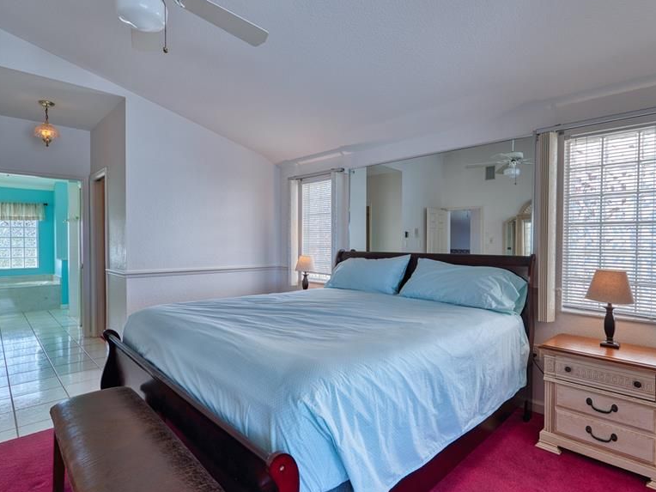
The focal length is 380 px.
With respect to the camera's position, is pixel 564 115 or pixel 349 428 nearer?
pixel 349 428

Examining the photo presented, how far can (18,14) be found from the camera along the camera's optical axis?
3054 mm

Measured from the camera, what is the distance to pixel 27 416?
2.84m

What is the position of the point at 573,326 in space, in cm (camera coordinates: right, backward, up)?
(171, -251, -56)

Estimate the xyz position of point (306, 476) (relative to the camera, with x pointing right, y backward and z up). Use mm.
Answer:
(-64, -1163, -712)

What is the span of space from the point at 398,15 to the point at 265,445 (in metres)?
2.31

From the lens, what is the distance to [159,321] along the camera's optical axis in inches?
87.9

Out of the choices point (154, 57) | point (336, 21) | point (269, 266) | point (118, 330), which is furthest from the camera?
point (269, 266)

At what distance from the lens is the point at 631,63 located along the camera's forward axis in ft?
6.94

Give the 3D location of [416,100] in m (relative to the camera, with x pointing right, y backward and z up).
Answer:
(0.73, -3.03, 1.18)

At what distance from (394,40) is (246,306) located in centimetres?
203

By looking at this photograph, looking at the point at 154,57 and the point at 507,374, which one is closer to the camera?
the point at 507,374

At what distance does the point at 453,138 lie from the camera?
3242mm

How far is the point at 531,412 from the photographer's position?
2.65 m

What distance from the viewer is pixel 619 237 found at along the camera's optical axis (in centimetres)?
232

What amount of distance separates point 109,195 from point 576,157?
464 cm

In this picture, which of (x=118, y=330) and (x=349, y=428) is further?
(x=118, y=330)

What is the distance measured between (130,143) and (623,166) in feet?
14.1

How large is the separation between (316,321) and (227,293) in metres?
2.90

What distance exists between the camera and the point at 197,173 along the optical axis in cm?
452

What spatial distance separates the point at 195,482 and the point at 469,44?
259 cm

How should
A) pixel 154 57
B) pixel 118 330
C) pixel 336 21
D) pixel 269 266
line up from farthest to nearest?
pixel 269 266
pixel 118 330
pixel 154 57
pixel 336 21

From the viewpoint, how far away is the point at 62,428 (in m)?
1.62
